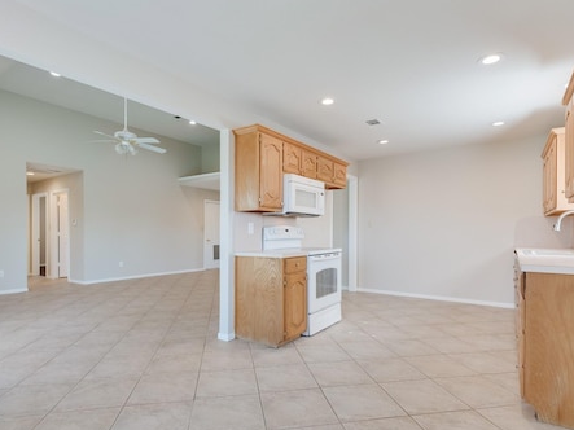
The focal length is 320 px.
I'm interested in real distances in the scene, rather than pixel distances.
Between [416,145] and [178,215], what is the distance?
5778mm

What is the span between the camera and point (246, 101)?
11.3 feet

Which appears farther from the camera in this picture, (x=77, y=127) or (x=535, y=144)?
(x=77, y=127)

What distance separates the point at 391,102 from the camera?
3467mm

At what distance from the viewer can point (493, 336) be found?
11.2 ft

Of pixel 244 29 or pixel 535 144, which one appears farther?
pixel 535 144

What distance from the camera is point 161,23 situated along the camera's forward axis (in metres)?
2.18

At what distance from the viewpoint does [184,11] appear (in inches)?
81.1

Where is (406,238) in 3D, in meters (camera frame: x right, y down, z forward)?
(2.04, 0.42, 5.58)

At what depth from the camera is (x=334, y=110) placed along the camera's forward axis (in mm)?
3705

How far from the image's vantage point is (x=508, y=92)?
3.19 metres

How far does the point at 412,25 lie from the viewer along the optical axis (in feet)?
7.16

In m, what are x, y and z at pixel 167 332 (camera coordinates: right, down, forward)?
(-1.30, 1.28, 3.49)

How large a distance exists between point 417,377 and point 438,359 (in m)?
0.47

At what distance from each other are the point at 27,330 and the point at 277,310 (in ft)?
9.09

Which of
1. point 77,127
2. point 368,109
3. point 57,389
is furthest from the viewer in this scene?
point 77,127

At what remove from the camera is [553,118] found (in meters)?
3.92

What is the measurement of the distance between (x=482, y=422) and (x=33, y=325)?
14.5ft

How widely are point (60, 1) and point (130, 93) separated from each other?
705 millimetres

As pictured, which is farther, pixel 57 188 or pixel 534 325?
pixel 57 188

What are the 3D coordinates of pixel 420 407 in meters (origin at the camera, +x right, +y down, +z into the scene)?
(0.83, 1.21, 2.00)

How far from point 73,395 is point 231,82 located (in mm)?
2735

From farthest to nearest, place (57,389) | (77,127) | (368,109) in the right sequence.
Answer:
1. (77,127)
2. (368,109)
3. (57,389)
